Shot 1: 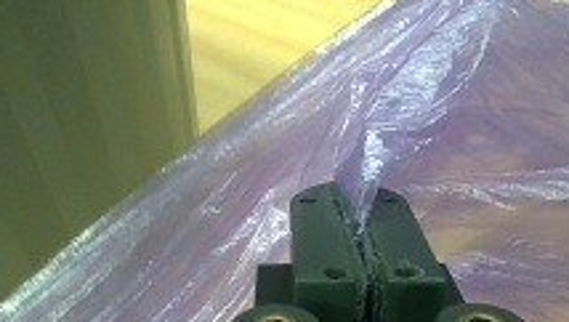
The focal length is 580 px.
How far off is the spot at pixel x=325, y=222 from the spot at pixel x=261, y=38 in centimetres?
roughly 28.8 centimeters

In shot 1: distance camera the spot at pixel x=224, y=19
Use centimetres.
roughly 39.2 centimeters

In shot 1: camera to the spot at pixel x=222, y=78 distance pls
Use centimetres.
roughly 33.9 centimeters

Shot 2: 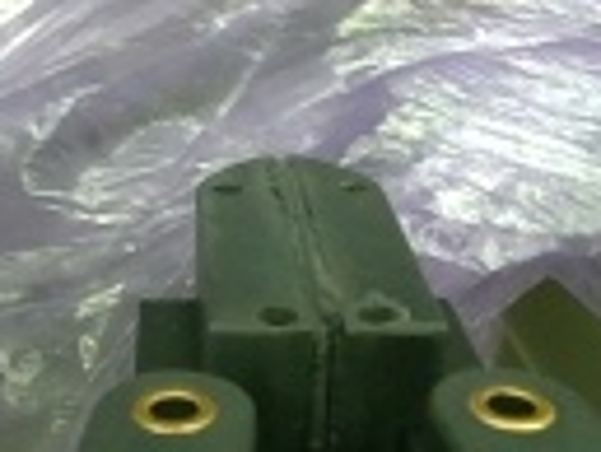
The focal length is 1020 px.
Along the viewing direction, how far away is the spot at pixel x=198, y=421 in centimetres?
roughly 6.9 centimeters

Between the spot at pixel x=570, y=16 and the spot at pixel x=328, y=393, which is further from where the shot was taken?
the spot at pixel x=570, y=16

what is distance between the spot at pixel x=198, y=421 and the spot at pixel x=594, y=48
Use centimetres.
roughly 8.5 centimeters

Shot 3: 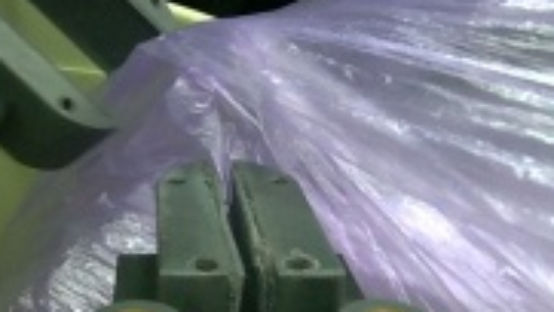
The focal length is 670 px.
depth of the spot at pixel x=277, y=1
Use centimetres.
roughly 164.0 centimeters

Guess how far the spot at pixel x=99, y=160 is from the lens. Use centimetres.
roughly 13.0 centimeters

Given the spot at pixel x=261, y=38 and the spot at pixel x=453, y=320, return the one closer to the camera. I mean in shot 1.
the spot at pixel x=453, y=320

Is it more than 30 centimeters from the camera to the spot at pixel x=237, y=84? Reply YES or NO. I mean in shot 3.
NO

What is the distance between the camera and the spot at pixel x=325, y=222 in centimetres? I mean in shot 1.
roughly 9.5 centimeters

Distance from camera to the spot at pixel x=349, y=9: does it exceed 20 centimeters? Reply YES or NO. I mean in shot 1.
YES

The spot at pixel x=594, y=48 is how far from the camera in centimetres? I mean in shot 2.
roughly 13.2 centimeters

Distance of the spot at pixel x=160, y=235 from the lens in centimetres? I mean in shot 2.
roughly 13.1 centimeters

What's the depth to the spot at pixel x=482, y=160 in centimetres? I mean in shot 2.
roughly 12.2 centimeters

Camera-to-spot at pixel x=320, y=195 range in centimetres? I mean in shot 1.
roughly 11.1 centimeters

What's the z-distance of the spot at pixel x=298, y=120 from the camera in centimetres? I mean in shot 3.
roughly 12.2 centimeters

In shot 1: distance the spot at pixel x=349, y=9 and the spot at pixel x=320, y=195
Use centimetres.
roughly 30.2 centimeters

